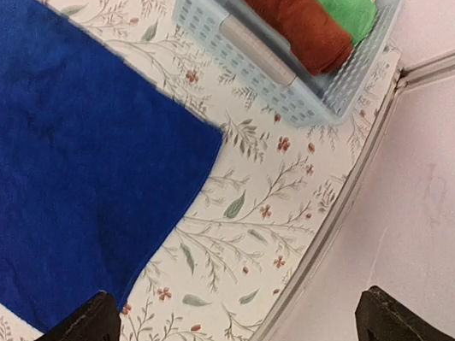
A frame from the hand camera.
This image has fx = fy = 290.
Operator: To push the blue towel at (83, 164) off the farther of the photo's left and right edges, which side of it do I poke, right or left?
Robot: left
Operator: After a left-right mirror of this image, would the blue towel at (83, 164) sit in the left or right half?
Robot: right
